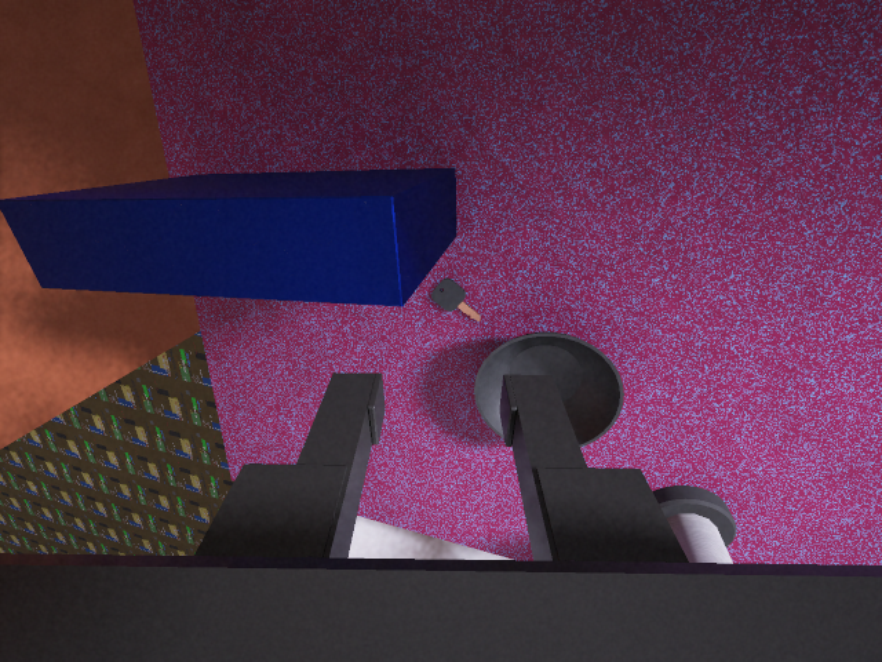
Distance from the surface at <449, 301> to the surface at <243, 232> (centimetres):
19.7
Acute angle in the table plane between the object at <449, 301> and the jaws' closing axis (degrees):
37
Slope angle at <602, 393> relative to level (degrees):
53
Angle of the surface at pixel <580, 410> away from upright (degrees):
45
